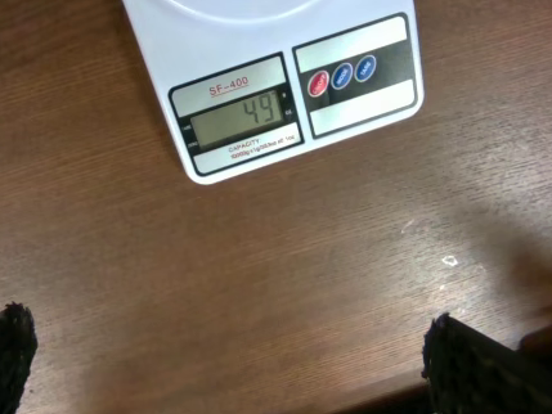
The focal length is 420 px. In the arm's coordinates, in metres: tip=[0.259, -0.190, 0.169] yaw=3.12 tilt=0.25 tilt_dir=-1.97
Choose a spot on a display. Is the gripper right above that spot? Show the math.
Display: pixel (250, 115)
Spot straight below the gripper: (209, 184)
Offset right in the image ≈ 0.023 m
Offset up in the image ≈ 0.042 m
Image right, in the arm's axes = (cos(yaw), sin(yaw)) = (cos(3.12), sin(3.12)) = (-1.000, 0.022)
Image up, in the arm's axes = (-sin(yaw), cos(yaw)) = (-0.022, -1.000)
Move = offset right · image right + offset up · image up = 0.023 · (-1.000, 0.022) + 0.042 · (-0.022, -1.000) = (-0.024, -0.041) m
Goal = tip + move = (0.259, -0.190) + (-0.024, -0.041) = (0.235, -0.231) m
Distance to move = √((-0.024)² + (-0.041)²) = 0.048 m
Lined up (within 0.02 m)? 0.048 ≥ 0.02, so no
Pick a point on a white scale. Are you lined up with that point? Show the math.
White scale: pixel (281, 54)
Spot straight below the gripper: (209, 184)
Offset right in the image ≈ 0.039 m
Offset up in the image ≈ 0.076 m
Image right, in the arm's axes = (cos(yaw), sin(yaw)) = (cos(3.12), sin(3.12)) = (-1.000, 0.022)
Image up, in the arm's axes = (-sin(yaw), cos(yaw)) = (-0.022, -1.000)
Move = offset right · image right + offset up · image up = 0.039 · (-1.000, 0.022) + 0.076 · (-0.022, -1.000) = (-0.041, -0.075) m
Goal = tip + move = (0.259, -0.190) + (-0.041, -0.075) = (0.218, -0.265) m
Distance to move = √((-0.041)² + (-0.075)²) = 0.085 m
Lined up (within 0.02 m)? 0.085 ≥ 0.02, so no
